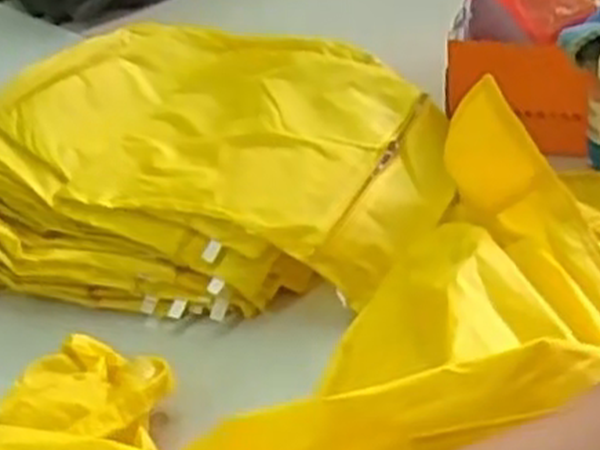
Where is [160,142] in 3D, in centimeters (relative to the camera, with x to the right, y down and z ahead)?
(-13.0, -7.7, 92.7)

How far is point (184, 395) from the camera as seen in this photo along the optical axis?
743 mm

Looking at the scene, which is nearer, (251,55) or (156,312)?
(156,312)

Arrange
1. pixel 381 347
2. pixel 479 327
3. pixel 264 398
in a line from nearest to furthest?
1. pixel 479 327
2. pixel 381 347
3. pixel 264 398

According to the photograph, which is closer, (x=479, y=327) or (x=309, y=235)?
(x=479, y=327)

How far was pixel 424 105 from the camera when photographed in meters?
0.936

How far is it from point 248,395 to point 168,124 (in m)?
0.317

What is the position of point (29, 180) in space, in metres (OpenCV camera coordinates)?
(-0.232, -0.039, 0.862)

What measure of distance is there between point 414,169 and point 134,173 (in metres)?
0.246

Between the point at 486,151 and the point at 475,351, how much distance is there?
0.224 meters

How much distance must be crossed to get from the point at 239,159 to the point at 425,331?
275mm

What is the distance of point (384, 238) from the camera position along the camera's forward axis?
79.9 centimetres

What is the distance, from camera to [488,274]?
609 millimetres

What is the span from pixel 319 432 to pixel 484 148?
0.396m

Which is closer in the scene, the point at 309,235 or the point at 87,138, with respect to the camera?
the point at 309,235

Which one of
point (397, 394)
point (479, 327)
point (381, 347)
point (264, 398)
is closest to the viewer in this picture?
point (397, 394)

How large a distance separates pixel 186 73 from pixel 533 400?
2.330 ft

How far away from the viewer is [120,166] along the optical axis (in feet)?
2.890

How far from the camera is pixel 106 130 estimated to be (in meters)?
0.918

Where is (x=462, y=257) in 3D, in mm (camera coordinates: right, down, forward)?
(105, 21, 634)

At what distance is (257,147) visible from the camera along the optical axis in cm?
87.0

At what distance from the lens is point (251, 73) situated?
1.018m

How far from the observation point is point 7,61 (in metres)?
1.192
